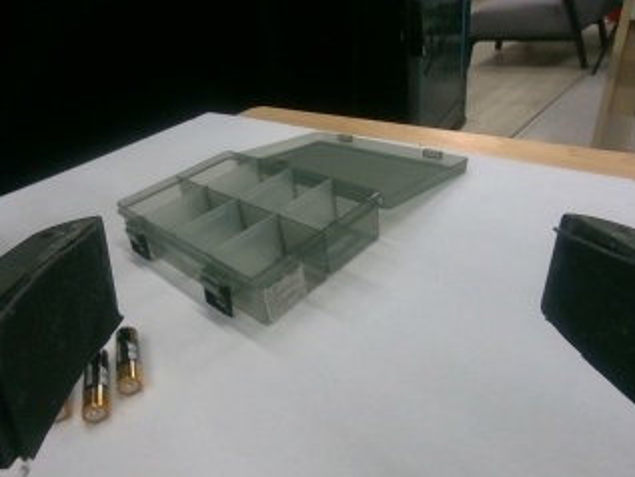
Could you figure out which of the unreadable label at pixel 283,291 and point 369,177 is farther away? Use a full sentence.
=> Of the unreadable label at pixel 283,291 and point 369,177, the one with the larger depth is point 369,177.
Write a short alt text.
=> An open, empty plastic organizer sits on a white tabletop between two dark gripper fingers.
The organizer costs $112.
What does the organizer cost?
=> $112
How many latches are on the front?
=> Two latches.
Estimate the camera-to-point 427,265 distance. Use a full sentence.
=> Point 427,265 is at a depth of 31.8 cm.
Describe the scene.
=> A translucent grey-green compartment box lies open and empty on a white table with a wooden edge. A few black and gold batteries lie near the left gripper finger. In the dim background there is a dark cabinet-like area and part of a grey seat.
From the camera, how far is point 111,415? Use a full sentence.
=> Point 111,415 sits 23.7 cm from the camera.
